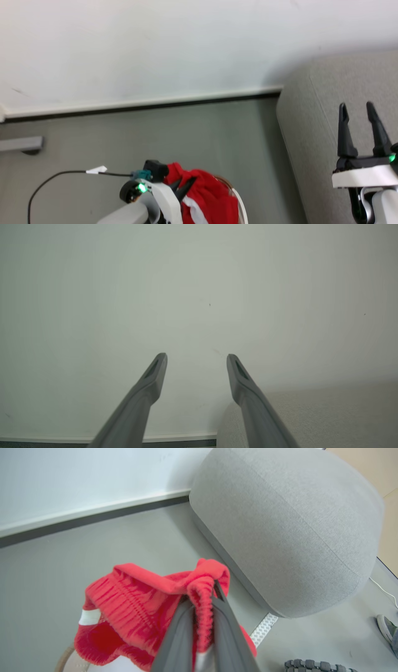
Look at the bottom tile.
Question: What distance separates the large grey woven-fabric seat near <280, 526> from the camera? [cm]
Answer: 36.4 cm

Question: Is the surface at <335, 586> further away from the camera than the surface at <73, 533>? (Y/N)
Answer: N

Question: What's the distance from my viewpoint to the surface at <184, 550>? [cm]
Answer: 60.6 cm

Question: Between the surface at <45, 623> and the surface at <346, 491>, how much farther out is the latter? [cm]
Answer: 9.1 cm

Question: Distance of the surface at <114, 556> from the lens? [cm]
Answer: 49.6 cm

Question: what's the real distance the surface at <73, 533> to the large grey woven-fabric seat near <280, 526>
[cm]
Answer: 62.4 cm

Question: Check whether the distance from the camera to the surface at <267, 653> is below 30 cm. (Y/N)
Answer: N

